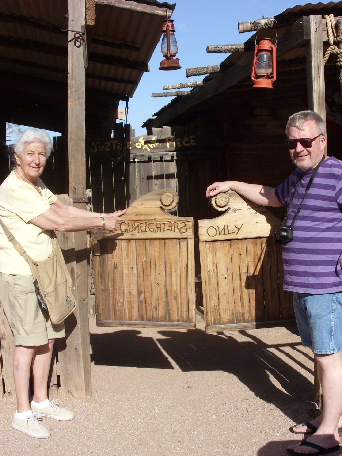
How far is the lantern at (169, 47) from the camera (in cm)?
388.0
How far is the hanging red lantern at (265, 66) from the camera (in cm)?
375.0
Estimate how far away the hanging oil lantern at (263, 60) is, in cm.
375.0
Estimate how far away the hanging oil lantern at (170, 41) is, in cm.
388.0
